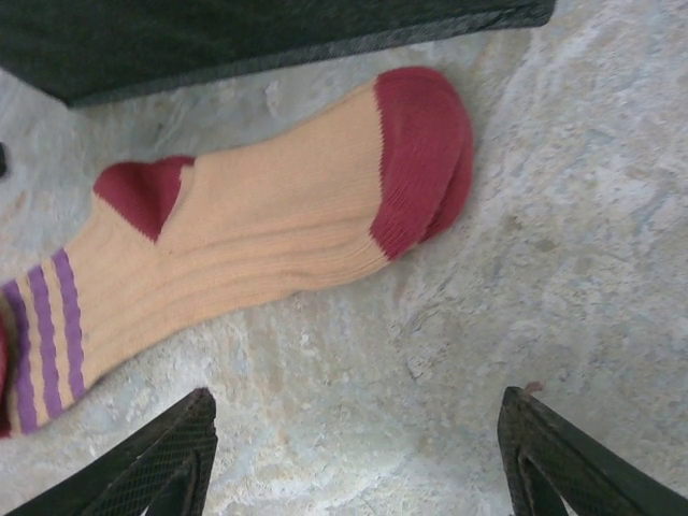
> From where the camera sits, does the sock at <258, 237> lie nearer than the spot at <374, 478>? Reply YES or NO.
NO.
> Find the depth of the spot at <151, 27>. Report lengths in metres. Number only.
0.201
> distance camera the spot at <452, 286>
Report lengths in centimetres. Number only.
15.5
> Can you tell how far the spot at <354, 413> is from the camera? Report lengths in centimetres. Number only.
15.9
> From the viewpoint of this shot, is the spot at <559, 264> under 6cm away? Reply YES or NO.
NO.
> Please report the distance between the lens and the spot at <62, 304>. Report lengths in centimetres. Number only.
23.2
